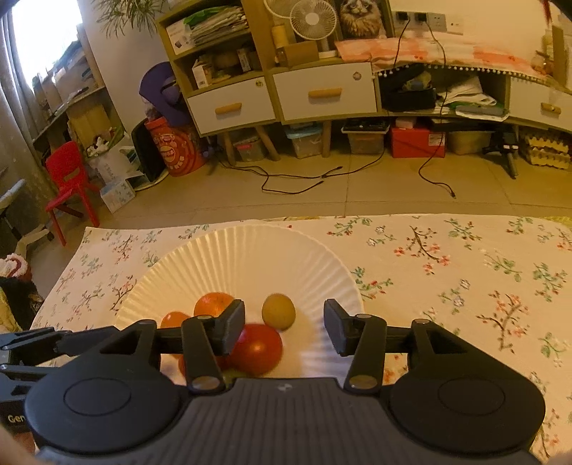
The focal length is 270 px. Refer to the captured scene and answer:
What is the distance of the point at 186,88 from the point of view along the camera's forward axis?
958 millimetres

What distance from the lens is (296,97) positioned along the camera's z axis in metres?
0.889

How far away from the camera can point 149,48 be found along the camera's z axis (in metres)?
1.028

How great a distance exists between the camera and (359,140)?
3.209ft

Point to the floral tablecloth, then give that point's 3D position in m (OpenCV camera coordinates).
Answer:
(464,271), at (0.161, 0.025, 0.196)

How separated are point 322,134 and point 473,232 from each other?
90.0 cm

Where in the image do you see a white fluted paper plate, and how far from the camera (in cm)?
(250, 250), 24.4 cm

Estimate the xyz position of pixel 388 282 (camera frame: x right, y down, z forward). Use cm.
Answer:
(9.0, 3.3, 21.6)

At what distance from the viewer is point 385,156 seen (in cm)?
98.0

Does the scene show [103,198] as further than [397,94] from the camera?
Yes

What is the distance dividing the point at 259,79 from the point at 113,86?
114.2cm

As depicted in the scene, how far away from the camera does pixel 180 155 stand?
49.02 inches

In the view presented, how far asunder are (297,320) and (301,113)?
924 mm

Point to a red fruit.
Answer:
(257,349)

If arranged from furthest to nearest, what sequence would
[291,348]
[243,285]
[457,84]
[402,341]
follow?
[457,84]
[243,285]
[291,348]
[402,341]

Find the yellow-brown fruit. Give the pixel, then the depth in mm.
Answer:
(278,311), 188 mm

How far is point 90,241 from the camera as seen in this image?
410 millimetres

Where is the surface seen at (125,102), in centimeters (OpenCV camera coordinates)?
(-101.6, -90.4, 131.1)

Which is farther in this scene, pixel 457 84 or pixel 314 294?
pixel 457 84

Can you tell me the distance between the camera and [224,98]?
0.943m

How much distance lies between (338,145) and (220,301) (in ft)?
3.461
